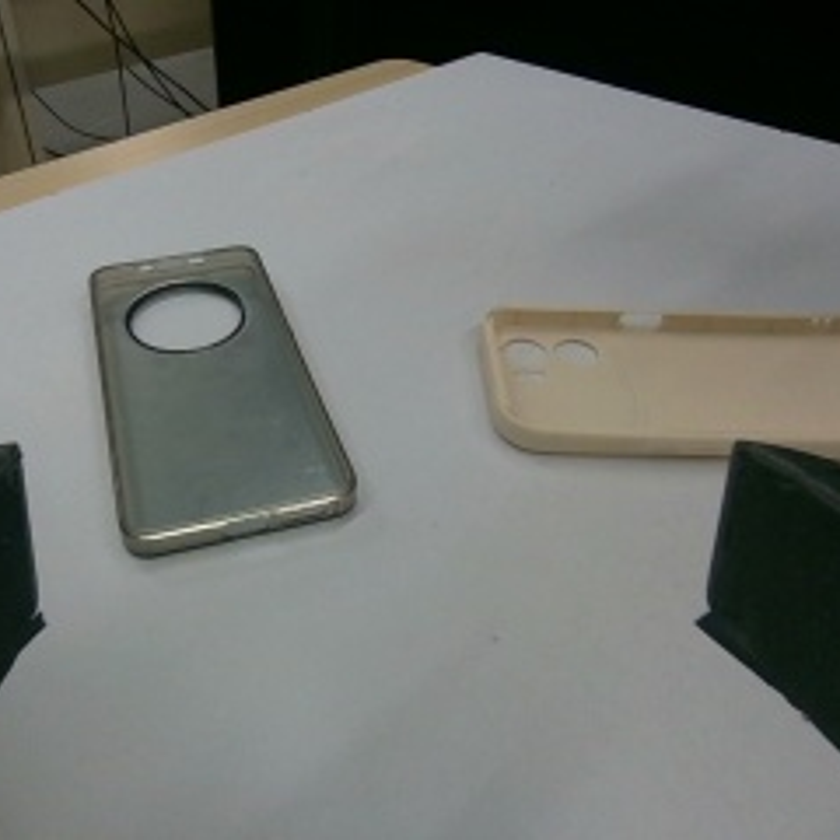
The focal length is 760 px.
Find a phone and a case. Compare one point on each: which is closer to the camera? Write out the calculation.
Phone: pixel (232, 467), depth ≈ 27.2 cm
Case: pixel (614, 383), depth ≈ 30.8 cm
Comparison: 27.2 < 30.8
Answer: phone
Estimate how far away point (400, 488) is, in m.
0.266
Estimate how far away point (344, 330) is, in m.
0.339
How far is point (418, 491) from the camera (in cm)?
26.5
